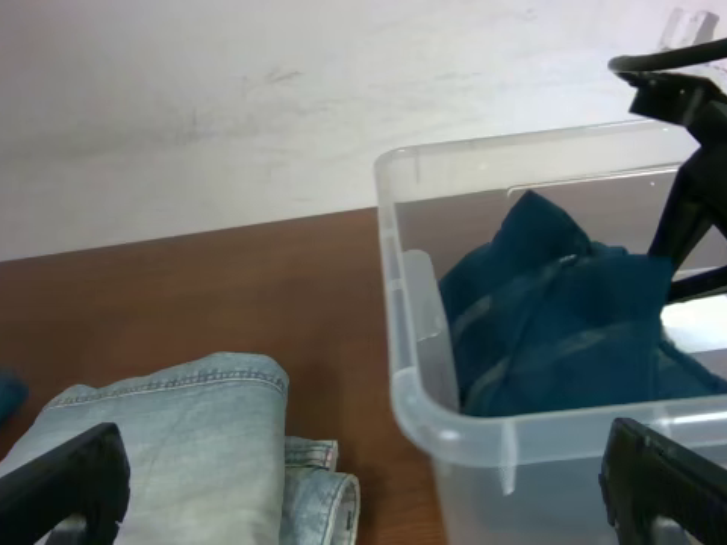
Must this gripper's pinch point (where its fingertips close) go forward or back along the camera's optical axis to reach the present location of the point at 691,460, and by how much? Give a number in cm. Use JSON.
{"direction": "back", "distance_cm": 2.2}

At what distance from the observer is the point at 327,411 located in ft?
1.108

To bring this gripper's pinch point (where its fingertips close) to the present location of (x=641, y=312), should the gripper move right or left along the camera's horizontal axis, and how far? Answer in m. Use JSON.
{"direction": "right", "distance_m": 0.139}

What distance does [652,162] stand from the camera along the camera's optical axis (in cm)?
35.4

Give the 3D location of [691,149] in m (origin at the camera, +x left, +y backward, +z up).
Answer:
(-0.237, -0.350, 0.089)

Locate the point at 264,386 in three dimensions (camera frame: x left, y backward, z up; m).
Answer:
(0.058, -0.288, -0.067)

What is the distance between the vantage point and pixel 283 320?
436mm

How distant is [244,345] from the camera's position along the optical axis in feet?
1.354

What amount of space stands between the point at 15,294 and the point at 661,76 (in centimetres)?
62.7

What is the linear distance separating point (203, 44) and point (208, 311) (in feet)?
0.939

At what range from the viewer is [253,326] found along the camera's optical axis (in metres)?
0.435

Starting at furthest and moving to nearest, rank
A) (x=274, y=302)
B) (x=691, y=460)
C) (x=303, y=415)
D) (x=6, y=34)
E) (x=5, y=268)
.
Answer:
(x=5, y=268) → (x=6, y=34) → (x=274, y=302) → (x=303, y=415) → (x=691, y=460)

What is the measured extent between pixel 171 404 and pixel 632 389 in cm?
24.9

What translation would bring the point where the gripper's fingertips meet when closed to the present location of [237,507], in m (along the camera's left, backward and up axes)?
(0.060, -0.138, -0.078)

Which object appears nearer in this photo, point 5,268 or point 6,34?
point 6,34

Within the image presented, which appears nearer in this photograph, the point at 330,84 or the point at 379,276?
the point at 379,276

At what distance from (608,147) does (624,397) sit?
199 millimetres

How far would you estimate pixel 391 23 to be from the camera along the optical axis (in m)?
0.524

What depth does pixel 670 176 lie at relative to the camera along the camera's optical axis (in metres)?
0.359

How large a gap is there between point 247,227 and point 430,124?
0.843 feet

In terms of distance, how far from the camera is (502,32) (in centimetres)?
53.5

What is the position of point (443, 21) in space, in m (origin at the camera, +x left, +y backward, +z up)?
(-0.085, -0.526, 0.269)

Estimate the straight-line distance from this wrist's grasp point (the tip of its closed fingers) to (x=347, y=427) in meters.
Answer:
0.237

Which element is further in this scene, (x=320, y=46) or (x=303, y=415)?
(x=320, y=46)

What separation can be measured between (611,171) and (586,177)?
18mm

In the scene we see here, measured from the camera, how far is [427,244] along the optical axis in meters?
0.375

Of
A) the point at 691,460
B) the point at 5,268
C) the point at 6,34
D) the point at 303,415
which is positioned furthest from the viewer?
the point at 5,268
